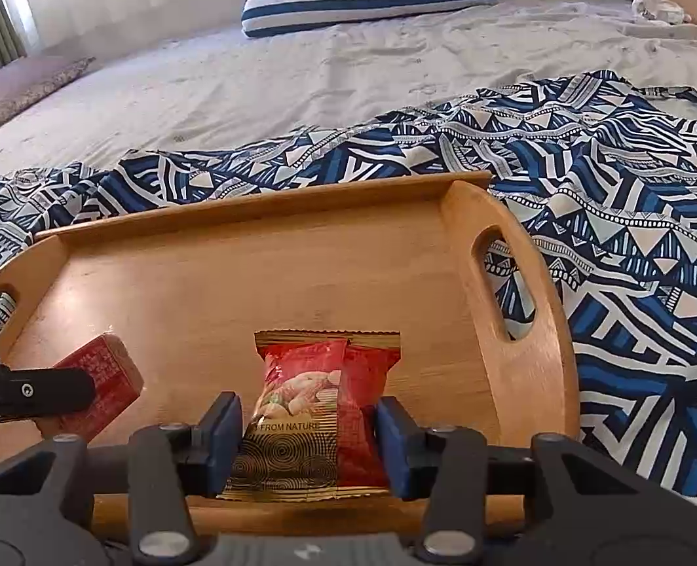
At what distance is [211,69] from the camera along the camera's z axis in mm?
880

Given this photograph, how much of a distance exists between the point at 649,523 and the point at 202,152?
0.500m

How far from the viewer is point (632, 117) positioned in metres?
0.446

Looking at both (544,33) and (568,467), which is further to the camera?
(544,33)

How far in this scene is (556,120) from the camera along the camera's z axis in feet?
1.449

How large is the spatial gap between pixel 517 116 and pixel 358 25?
2.317ft

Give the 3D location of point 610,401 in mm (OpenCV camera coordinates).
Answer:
(120, 53, 196)

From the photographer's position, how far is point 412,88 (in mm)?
586

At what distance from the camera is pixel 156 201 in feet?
1.344

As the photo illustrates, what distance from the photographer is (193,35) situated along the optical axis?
4.583ft

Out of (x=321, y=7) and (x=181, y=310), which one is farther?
(x=321, y=7)

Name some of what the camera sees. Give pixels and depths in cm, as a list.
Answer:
- red peanut pouch [316, 394]: 14.6 cm
- wooden tray [250, 276]: 30.4 cm
- patterned blanket [676, 211]: 29.5 cm

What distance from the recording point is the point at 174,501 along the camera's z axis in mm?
64

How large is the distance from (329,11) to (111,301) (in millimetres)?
1000

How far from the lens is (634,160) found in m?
0.369

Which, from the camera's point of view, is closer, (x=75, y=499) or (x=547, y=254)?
(x=75, y=499)

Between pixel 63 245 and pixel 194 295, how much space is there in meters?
0.162

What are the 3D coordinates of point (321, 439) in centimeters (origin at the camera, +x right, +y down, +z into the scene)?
(-0.7, 4.4, 13.3)
